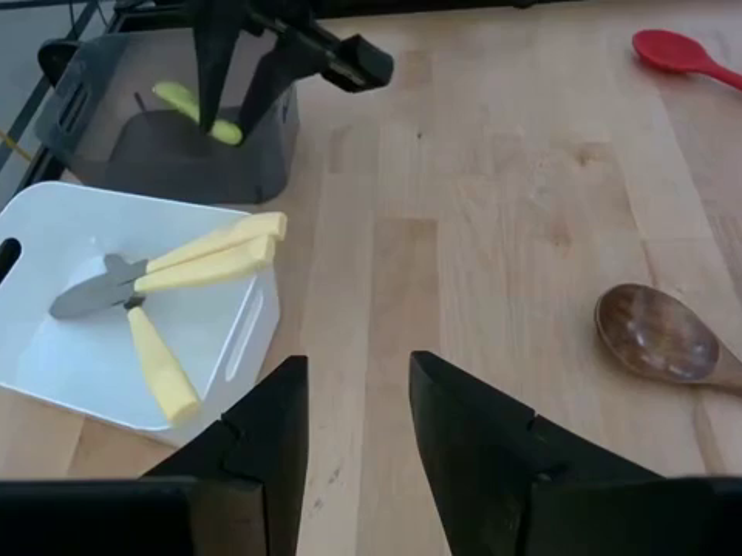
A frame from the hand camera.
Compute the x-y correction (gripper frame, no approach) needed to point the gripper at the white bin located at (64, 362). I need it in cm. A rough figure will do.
left: 19 centimetres, then down: 12 centimetres
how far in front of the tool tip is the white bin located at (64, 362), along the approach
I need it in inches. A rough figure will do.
9 inches
